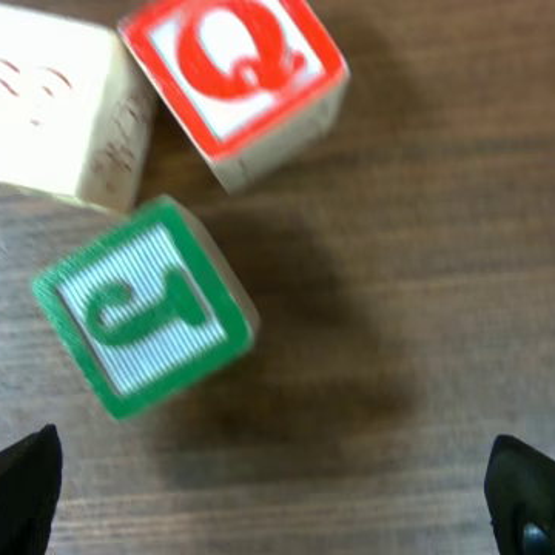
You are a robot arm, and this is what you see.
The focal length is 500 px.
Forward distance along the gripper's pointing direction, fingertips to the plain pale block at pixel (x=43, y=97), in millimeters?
approx. 20 mm

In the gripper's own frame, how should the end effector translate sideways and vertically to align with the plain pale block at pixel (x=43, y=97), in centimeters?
left 4.0 cm / up 6.3 cm

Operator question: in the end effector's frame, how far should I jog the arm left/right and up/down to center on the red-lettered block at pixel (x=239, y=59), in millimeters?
left 6 mm / up 69 mm

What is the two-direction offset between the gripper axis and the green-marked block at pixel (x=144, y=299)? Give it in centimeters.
left 2.2 cm / up 3.1 cm

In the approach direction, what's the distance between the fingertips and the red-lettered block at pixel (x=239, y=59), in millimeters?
approx. 21 mm

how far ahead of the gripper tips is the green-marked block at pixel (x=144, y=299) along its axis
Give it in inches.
approx. 0.2 in

